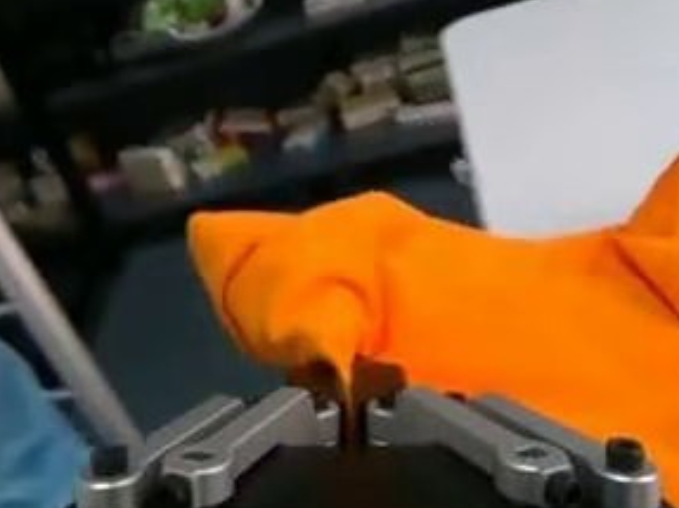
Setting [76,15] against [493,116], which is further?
[76,15]

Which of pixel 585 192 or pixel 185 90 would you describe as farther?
pixel 185 90

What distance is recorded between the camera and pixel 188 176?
2.040m

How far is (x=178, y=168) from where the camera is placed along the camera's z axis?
1999mm

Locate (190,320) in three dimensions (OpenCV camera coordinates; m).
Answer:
(-0.341, 0.148, 1.772)

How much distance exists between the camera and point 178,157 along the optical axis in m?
2.000

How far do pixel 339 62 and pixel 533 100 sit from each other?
1.537 metres

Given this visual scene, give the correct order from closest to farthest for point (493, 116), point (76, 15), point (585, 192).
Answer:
point (585, 192) → point (493, 116) → point (76, 15)

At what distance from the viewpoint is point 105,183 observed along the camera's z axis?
6.861 feet

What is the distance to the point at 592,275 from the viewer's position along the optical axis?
32.5cm

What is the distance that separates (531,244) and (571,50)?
9.87 inches

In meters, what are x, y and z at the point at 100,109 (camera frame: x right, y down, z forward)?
(-0.660, -0.397, 2.088)

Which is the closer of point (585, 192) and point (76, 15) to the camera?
point (585, 192)

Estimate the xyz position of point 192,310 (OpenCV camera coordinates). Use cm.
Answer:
(-33.9, 12.8, 179.1)

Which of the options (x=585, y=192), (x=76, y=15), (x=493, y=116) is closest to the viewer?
(x=585, y=192)

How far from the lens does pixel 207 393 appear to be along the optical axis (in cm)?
157.0

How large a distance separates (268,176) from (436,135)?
0.431m

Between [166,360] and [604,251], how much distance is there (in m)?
1.458

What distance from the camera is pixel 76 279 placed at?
6.098 feet

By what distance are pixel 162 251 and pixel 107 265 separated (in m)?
0.145

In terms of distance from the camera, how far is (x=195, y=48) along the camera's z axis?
67.82 inches

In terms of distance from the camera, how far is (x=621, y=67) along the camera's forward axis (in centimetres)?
49.4

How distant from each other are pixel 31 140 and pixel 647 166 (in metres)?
1.995
